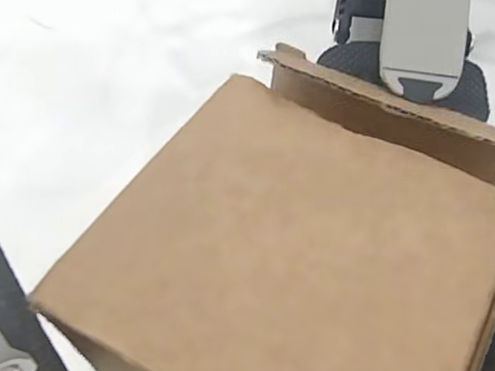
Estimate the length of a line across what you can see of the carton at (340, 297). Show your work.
True size ≈ 8.9 cm
Edge pixels: (103, 211), (486, 351)
Size in the image = √((486 − 103)² + (351 − 211)²) = 408 px
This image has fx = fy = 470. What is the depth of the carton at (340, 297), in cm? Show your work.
Depth = focal length × true size / size in the image = 470 × 8.9 / 408 = 10.3 cm
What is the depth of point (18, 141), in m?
0.220
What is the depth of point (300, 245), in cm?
10.3
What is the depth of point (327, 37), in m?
0.268
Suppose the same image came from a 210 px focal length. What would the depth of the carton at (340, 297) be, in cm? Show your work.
Depth = focal length × true size / size in the image = 210 × 8.9 / 408 = 4.6 cm
